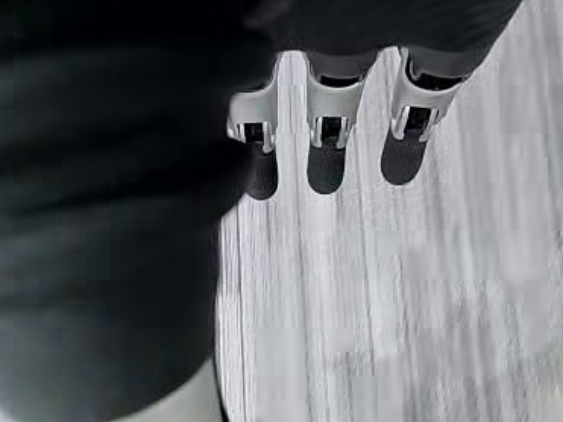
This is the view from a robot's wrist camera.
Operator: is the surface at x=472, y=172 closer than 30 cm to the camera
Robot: no
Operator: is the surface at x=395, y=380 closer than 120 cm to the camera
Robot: yes
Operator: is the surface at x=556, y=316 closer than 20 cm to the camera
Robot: no
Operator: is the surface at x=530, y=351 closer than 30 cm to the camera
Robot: no
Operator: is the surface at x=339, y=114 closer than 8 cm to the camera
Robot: no
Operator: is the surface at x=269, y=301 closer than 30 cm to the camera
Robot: no
